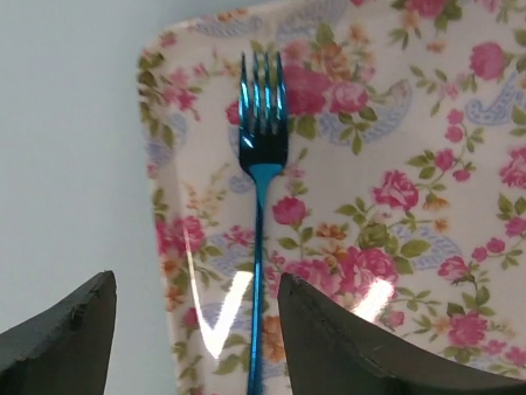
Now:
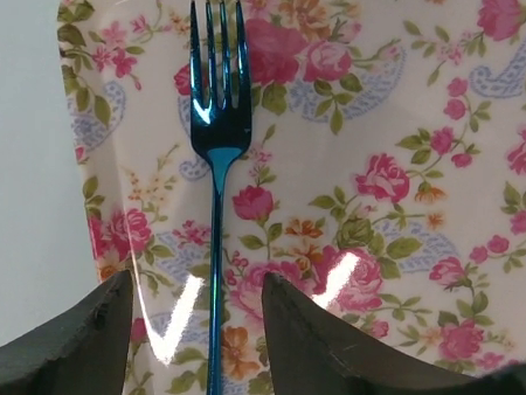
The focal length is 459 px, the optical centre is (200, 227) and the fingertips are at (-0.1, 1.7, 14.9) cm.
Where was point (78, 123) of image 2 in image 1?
[150, 146]
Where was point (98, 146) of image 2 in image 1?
[164, 165]
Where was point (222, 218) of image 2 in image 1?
[263, 223]
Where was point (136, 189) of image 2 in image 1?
[193, 200]
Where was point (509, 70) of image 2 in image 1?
[497, 103]
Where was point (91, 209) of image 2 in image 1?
[158, 214]
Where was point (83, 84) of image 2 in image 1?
[154, 116]
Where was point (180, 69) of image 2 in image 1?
[231, 104]
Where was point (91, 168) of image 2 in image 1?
[158, 182]
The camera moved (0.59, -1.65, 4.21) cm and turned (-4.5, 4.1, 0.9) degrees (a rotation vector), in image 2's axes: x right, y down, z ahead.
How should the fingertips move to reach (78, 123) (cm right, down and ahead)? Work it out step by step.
In image 1: (150, 146)
Lens distortion: small
Corrected for the turn = (150, 146) rotated by (4.5, -4.1, -0.9) degrees = (114, 108)
Disparity in x = 114 - 78 = 36 px
Pixels from centre = 114 - 200 = -86 px
Depth = (focal length · move right - pixels from centre · move ahead) / disparity = (459 · 0.59 - (-86) · 4.21) / 36 = (270.81 - (-362.06)) / 36 = 632.87 / 36 = 17.6 cm
Right of the camera = (x - centre x) · depth / focal length = (78 - 200) · 17.6 / 459 = -4.7 cm
Down from the camera = (y - centre y) · depth / focal length = (123 - 227) · 17.6 / 459 = -4.0 cm
From the fingertips = (right, down, depth) - fingertips = (-4.7, -4.0, 17.6) - (-0.1, 1.7, 14.9) = (-4.6, -5.7, 2.7) cm
Between the fingers? no
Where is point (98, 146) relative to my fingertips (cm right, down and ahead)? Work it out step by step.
In image 1: (164, 165)
Lens distortion: small
Corrected for the turn = (164, 165) rotated by (4.5, -4.1, -0.9) degrees = (129, 128)
Disparity in x = 129 - 98 = 31 px
Pixels from centre = 129 - 200 = -71 px
Depth = (focal length · move right - pixels from centre · move ahead) / disparity = (459 · 0.59 - (-71) · 4.21) / 31 = (270.81 - (-298.91)) / 31 = 569.72 / 31 = 18.4 cm
Right of the camera = (x - centre x) · depth / focal length = (98 - 200) · 18.4 / 459 = -4.1 cm
Down from the camera = (y - centre y) · depth / focal length = (146 - 227) · 18.4 / 459 = -3.2 cm
From the fingertips = (right, down, depth) - fingertips = (-4.1, -3.2, 18.4) - (-0.1, 1.7, 14.9) = (-4.0, -4.9, 3.5) cm
Between the fingers? no
